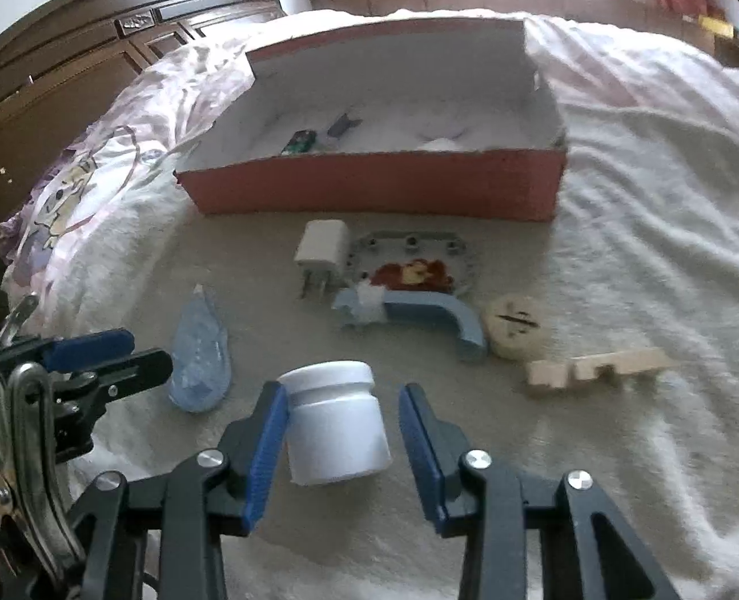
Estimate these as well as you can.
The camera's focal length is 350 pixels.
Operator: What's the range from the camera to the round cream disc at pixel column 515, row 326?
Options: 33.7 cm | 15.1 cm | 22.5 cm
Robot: 15.1 cm
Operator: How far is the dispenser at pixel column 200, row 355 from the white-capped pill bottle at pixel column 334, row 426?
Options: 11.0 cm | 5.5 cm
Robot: 11.0 cm
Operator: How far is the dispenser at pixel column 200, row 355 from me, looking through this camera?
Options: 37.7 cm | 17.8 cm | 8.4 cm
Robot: 17.8 cm
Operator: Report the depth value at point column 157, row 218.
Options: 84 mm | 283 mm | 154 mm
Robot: 283 mm
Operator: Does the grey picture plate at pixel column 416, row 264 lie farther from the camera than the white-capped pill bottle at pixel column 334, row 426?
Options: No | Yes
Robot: Yes
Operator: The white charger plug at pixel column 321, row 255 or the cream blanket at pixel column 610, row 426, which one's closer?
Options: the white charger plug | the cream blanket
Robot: the cream blanket
